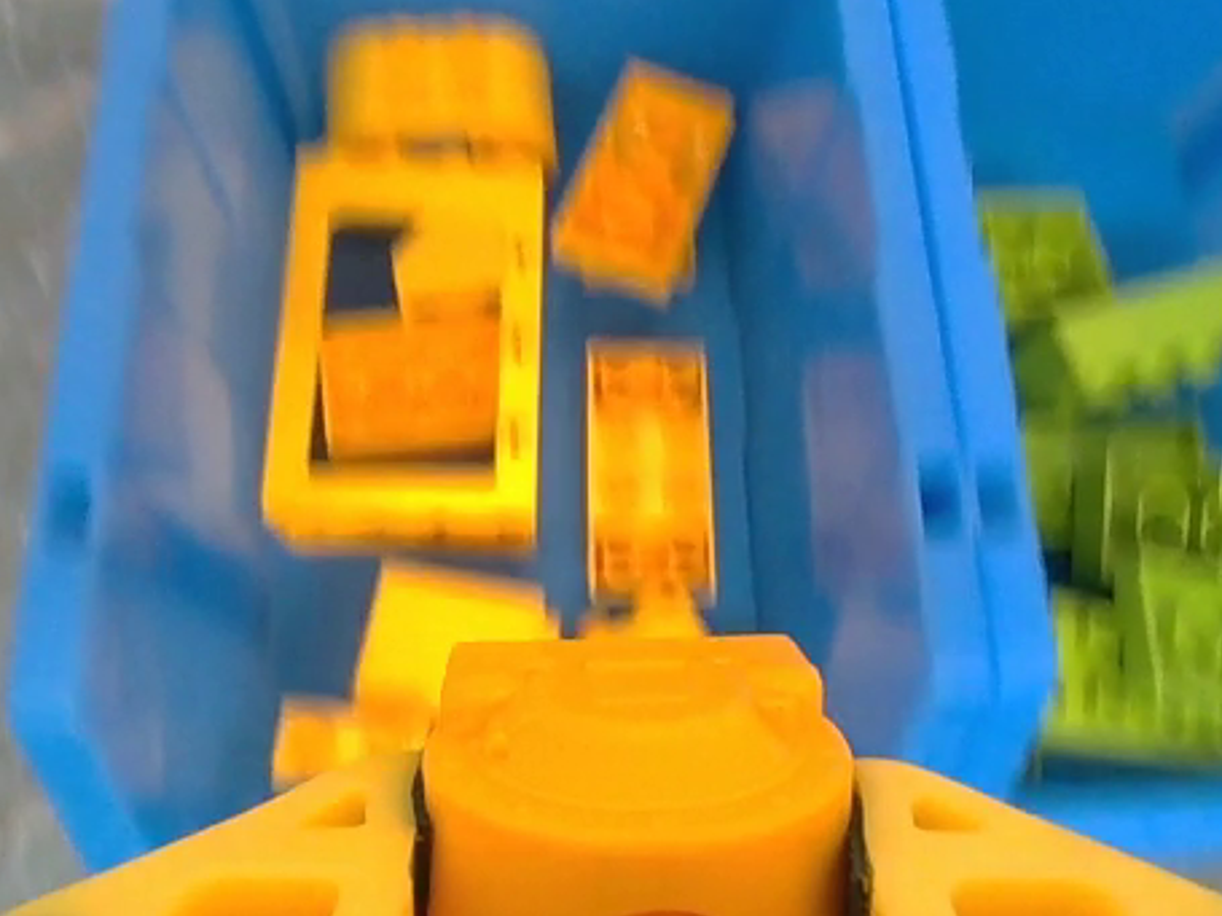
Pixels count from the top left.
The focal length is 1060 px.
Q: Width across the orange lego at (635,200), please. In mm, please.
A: Approximately 34 millimeters
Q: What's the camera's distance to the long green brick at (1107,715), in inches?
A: Approximately 9.3 inches
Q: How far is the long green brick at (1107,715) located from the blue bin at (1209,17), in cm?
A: Approximately 19.7 centimeters
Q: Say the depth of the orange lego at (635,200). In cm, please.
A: Approximately 27.6 centimeters
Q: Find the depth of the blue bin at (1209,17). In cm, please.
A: Approximately 29.4 centimeters
